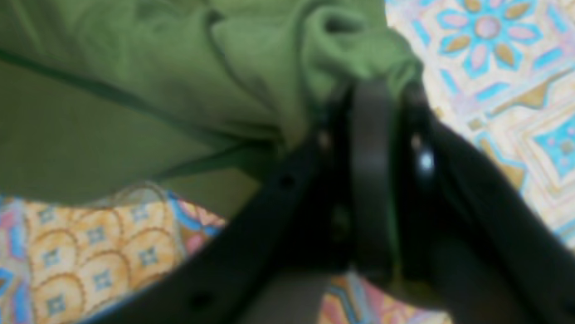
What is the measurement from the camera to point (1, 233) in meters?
0.322

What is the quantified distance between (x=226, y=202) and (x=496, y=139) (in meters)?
0.149

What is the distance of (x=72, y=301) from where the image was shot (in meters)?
0.291

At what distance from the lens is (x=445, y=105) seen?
0.821 feet

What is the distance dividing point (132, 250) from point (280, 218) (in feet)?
0.751

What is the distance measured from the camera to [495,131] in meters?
0.236

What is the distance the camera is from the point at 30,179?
0.298 m

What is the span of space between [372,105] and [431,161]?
19mm

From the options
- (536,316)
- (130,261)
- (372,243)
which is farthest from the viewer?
(130,261)

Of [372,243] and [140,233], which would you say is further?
[140,233]

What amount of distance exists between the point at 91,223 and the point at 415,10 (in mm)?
234

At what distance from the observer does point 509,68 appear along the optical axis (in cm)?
24.3

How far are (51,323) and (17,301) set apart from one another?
2.8 centimetres

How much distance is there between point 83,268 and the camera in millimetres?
295

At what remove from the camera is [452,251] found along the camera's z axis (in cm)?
8.4

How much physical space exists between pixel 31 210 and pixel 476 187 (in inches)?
11.87

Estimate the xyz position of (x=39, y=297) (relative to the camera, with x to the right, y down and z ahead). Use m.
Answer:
(-0.137, 0.077, 0.299)

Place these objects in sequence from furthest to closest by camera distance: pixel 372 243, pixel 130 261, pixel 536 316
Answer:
pixel 130 261 > pixel 372 243 > pixel 536 316

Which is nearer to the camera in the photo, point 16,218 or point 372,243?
point 372,243

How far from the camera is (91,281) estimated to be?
290mm

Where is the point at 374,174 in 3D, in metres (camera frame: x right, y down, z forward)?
(0.018, 0.003, 0.093)

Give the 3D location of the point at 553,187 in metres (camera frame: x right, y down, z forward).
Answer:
(0.139, 0.014, 0.217)

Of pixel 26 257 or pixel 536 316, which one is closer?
pixel 536 316
